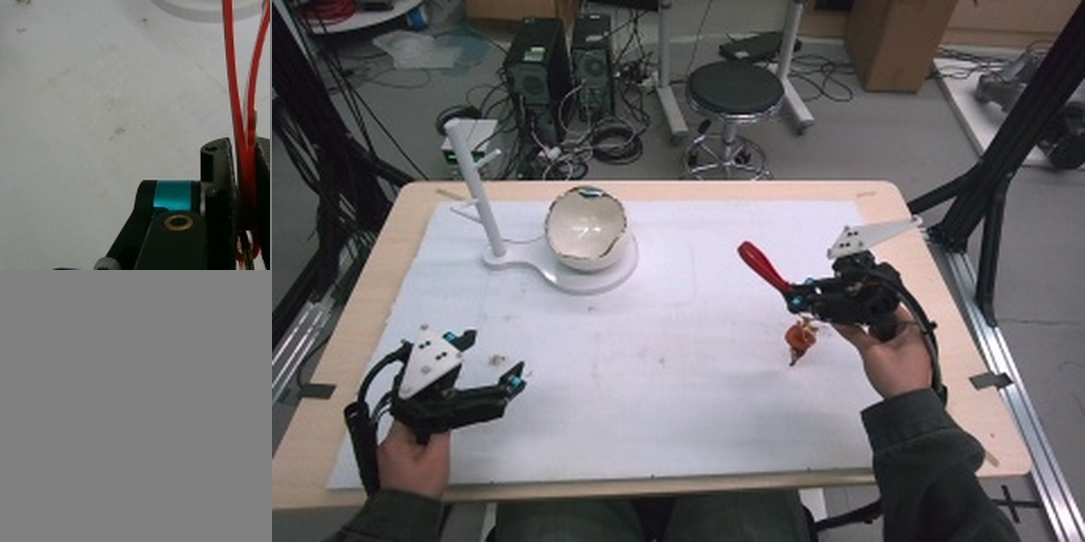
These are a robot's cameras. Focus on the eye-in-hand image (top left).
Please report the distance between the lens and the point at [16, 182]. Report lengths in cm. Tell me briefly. In this image, the depth of the point at [16, 182] is roughly 30.1 centimeters.
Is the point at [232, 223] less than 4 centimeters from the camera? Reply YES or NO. NO.
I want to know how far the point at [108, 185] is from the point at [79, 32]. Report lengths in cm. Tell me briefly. Measured in 3D, the distance from the point at [108, 185] to the point at [79, 32] is 19.1 centimeters.
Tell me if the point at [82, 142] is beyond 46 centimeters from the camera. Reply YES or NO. NO.
